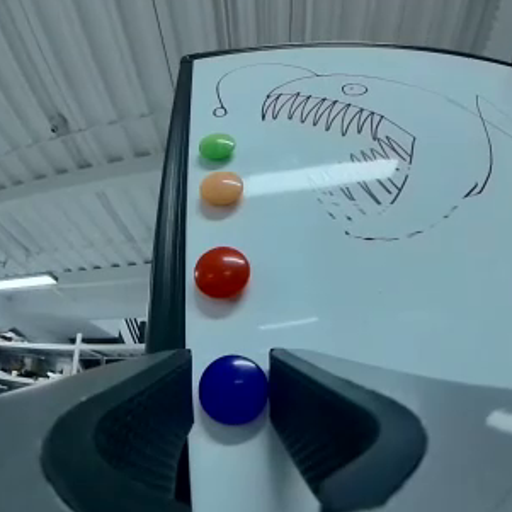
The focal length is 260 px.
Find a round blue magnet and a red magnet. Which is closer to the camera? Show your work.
Round blue magnet: pixel (232, 385), depth: about 9.9 cm
Red magnet: pixel (220, 273), depth: about 12.8 cm
Comparison: 9.9 < 12.8
Closer: round blue magnet
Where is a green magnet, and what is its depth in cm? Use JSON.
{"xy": [216, 145], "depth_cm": 19.8}
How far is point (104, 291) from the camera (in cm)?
304.5
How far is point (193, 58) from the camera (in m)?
0.363
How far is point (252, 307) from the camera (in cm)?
12.5
